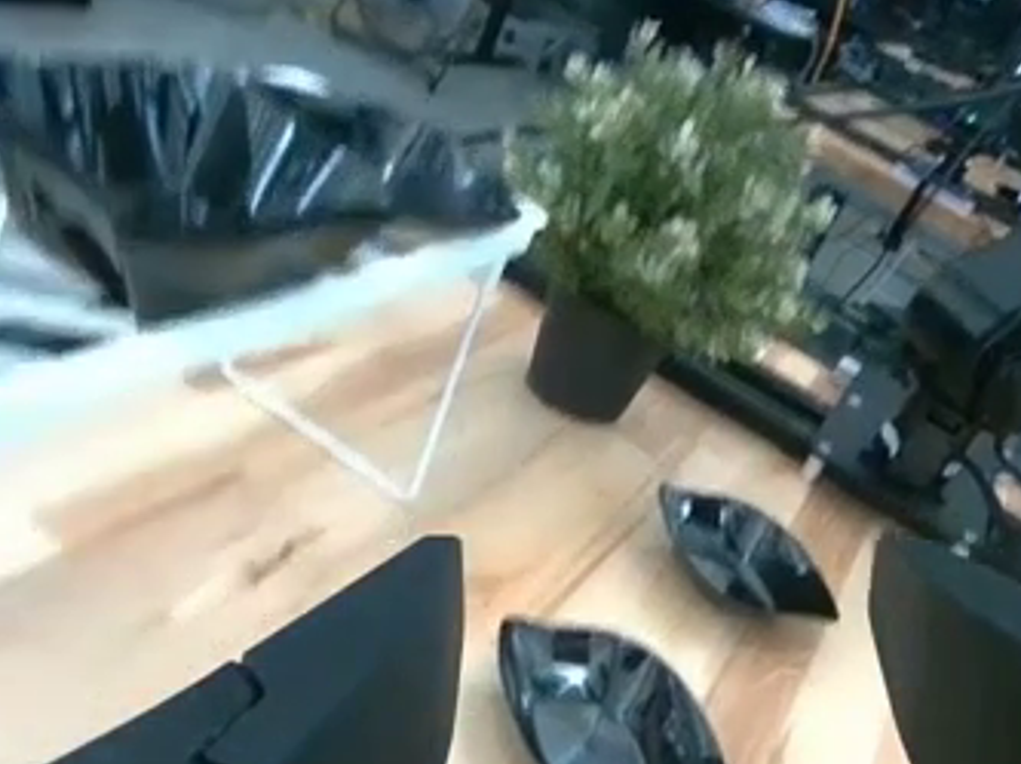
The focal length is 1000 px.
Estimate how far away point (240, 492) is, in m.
0.439
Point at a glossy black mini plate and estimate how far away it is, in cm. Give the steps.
Location: (608, 713)
Edge pixels: (511, 707), (711, 735)
Apparent span = sqrt((711 - 511)^2 + (735 - 707)^2) = 202 px
Physical span ≈ 8.0 cm
Depth = focal length * physical span / apparent span = 1000 * 8.0 / 202 = 39.6 cm
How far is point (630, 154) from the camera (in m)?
0.500
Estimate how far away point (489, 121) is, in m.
3.831
